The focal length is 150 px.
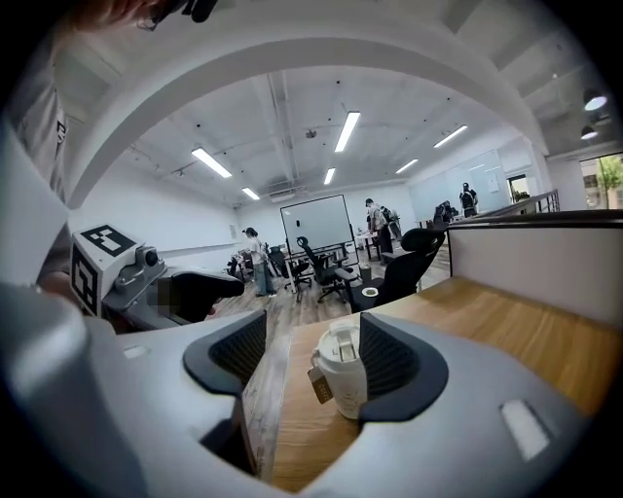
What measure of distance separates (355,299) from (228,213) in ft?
19.251

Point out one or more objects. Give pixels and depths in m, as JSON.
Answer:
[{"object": "bottle", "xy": [343, 374], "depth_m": 0.144}]

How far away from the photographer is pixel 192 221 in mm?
3358

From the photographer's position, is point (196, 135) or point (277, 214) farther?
point (277, 214)

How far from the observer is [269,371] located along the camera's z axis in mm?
1123

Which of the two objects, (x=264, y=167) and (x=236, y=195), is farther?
(x=236, y=195)

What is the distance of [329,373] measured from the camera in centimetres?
15.3

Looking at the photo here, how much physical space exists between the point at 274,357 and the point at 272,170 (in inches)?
189.48

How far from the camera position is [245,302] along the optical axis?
296.3 cm

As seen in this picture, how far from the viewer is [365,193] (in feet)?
18.375

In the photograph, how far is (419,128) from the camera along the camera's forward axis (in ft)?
10.484

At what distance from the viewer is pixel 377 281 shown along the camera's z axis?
1.465 meters

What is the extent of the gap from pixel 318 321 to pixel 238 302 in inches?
87.49

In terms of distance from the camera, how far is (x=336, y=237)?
8.744ft

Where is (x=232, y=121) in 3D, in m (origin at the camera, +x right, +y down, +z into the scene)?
(-1.445, -2.267, 2.022)

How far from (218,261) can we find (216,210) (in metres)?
1.790

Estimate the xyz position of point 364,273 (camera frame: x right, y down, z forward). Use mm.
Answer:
(960, 523, 2540)

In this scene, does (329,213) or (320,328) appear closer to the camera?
(320,328)
